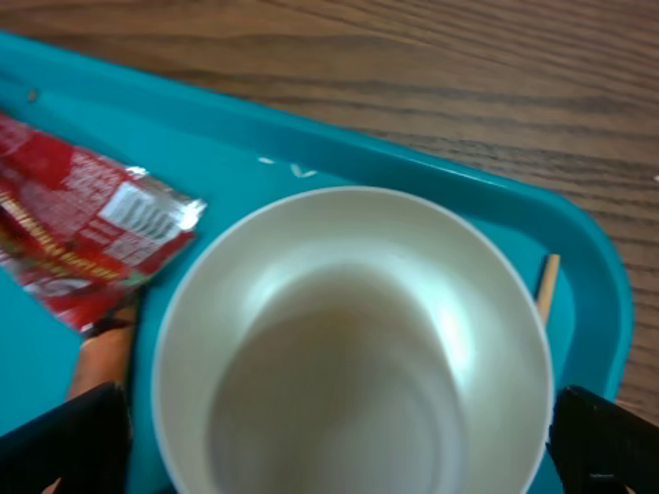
How much more forward travel do the fingers need to be level with the white bowl at <353, 382>?
Answer: Around 5.9 cm
How far must the arm move sideways so the gripper is aligned with the white bowl at <353, 382>?
Answer: 0.5 cm to the right
